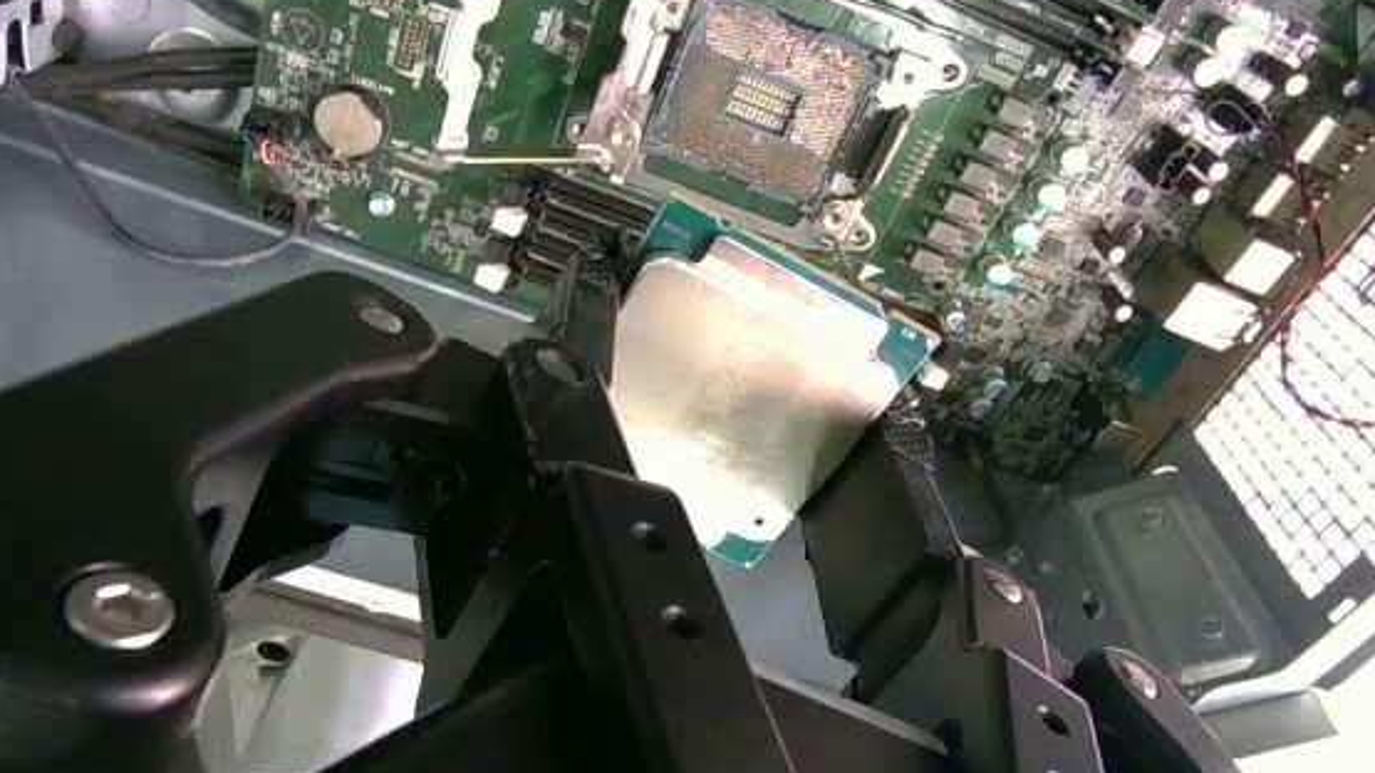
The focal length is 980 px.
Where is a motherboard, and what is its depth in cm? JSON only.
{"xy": [1017, 87], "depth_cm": 28.5}
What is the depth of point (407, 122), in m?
0.30
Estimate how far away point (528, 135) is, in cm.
29.8
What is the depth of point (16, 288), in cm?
24.9
